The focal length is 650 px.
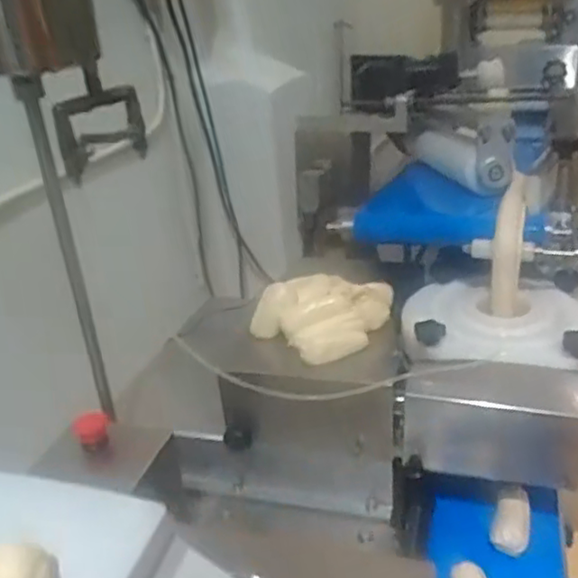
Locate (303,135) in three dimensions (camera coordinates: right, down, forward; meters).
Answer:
(0.028, -0.284, 1.202)

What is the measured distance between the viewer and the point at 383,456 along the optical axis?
2.720 ft

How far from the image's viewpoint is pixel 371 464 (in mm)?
834

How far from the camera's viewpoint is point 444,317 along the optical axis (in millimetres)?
861

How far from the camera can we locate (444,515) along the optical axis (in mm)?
817

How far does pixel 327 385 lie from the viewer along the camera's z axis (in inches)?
31.01

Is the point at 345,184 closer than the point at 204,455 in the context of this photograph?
No

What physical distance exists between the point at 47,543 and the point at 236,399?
1.463 ft

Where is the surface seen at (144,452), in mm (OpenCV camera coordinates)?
(-167, 190, 759)

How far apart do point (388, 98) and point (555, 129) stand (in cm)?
105.7

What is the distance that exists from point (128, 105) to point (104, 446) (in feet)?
1.248

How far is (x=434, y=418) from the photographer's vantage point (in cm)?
71.7

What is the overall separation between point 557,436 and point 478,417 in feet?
0.297

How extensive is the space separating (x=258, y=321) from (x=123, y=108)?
328mm

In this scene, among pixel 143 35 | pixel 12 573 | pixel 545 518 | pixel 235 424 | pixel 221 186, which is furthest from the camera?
pixel 221 186

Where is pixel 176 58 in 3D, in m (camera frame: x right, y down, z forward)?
(-0.300, -0.619, 1.756)

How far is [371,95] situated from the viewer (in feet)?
4.164

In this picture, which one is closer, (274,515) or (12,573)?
(12,573)

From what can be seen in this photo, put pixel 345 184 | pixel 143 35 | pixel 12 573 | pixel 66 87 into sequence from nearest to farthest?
pixel 12 573 < pixel 66 87 < pixel 345 184 < pixel 143 35

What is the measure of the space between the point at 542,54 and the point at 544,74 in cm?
9.8

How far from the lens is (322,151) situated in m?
1.261

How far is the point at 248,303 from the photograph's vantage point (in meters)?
1.238

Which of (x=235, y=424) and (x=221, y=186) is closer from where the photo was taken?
(x=235, y=424)
